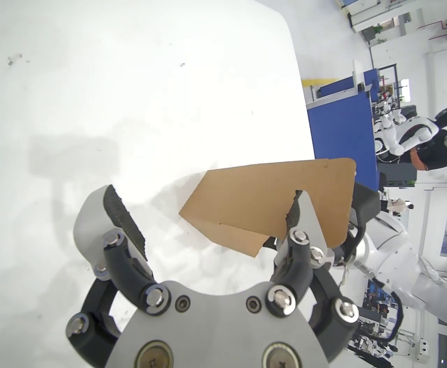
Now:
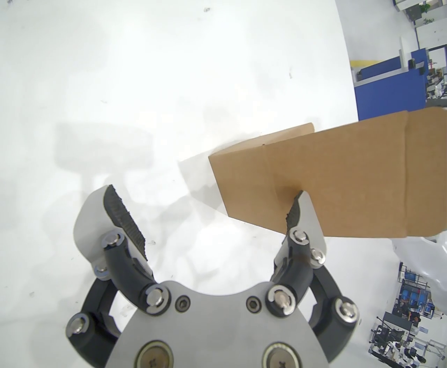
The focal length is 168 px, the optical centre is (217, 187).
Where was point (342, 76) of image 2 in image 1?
[297, 107]
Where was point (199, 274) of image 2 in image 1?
hidden
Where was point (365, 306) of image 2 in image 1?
hidden
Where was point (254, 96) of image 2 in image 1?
[222, 133]
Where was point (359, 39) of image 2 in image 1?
[319, 60]
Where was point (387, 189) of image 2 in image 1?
hidden
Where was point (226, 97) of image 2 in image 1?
[199, 137]
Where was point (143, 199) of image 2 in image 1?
hidden
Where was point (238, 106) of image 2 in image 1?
[209, 143]
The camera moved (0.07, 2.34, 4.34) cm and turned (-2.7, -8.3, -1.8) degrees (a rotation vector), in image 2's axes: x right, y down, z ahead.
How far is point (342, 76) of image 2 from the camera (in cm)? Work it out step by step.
In image 1: (297, 107)
Lens distortion: too large to triangulate
Estimated depth ≈ 37.9 cm
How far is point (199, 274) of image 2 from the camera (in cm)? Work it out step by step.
In image 1: hidden, so can't triangulate
Estimated depth ≈ 19.3 cm
